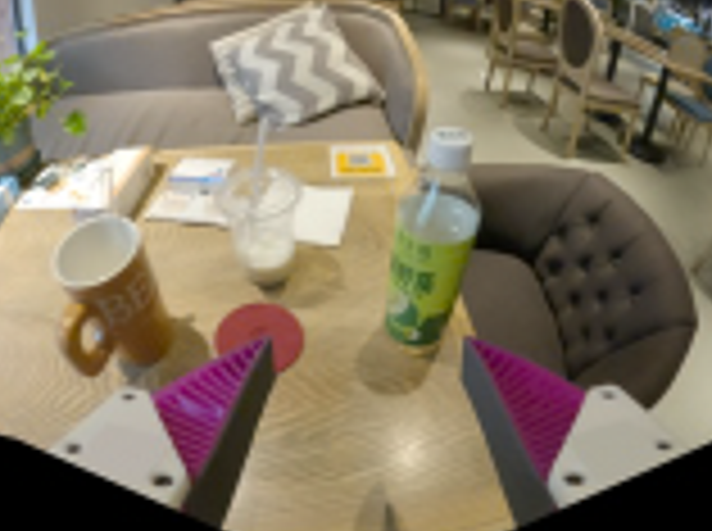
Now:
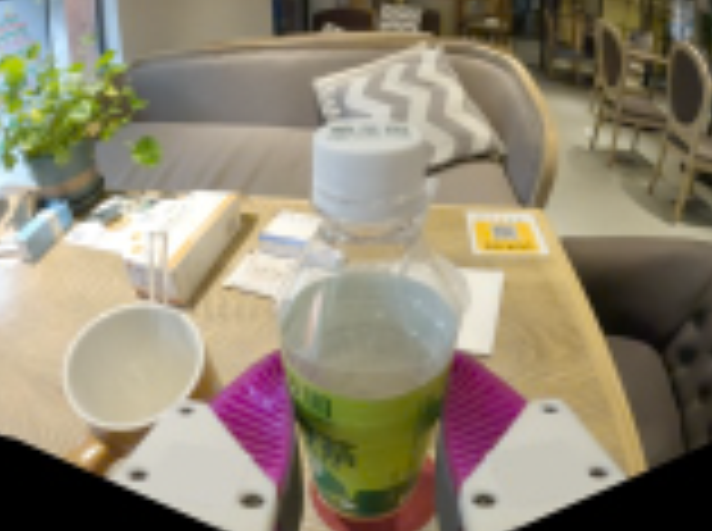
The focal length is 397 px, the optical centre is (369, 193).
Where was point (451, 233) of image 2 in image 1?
[317, 163]
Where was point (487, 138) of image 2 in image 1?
[368, 85]
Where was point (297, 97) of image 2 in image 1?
[195, 60]
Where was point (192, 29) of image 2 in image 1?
[99, 2]
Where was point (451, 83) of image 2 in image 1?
[333, 38]
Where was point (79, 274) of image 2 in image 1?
[33, 230]
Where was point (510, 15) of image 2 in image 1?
out of view
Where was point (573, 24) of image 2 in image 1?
out of view
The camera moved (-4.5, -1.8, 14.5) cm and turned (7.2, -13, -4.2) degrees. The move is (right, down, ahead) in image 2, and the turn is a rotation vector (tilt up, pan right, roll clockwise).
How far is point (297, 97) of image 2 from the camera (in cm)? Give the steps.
Same point in image 1: (195, 60)
Lens distortion: too large to triangulate
Depth by eye ≈ 142.3 cm
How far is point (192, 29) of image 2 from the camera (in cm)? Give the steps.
Same point in image 1: (99, 2)
Lens distortion: too large to triangulate
Depth by eye ≈ 218.2 cm
